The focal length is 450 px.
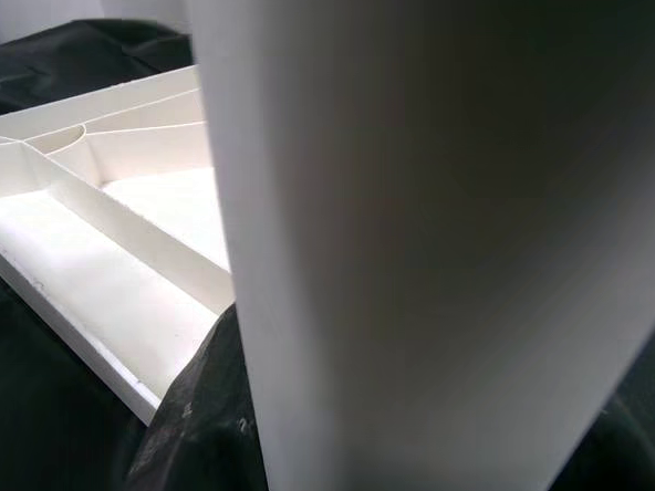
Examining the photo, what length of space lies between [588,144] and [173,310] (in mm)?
168

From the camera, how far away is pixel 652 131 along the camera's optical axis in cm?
4.6

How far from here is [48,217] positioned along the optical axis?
0.792 feet

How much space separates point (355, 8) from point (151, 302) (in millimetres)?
170

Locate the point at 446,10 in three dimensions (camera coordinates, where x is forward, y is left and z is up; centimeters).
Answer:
(3.9, -1.0, 2.1)

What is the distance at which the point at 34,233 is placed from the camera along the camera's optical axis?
227 millimetres

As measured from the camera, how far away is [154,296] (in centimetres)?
19.0

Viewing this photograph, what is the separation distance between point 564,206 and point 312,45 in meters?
0.03

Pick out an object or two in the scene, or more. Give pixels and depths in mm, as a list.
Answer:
- leg (445, 251): 49 mm

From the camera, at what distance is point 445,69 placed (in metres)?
0.04

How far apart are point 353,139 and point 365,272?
1.5 cm

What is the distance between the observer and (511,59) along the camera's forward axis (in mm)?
41

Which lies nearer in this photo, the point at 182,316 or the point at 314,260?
the point at 314,260

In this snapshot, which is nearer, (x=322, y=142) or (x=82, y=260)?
(x=322, y=142)

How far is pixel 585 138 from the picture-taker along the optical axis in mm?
45

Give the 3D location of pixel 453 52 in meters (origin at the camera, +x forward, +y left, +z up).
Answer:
(0.041, -0.012, 0.018)

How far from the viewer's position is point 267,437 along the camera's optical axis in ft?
0.21
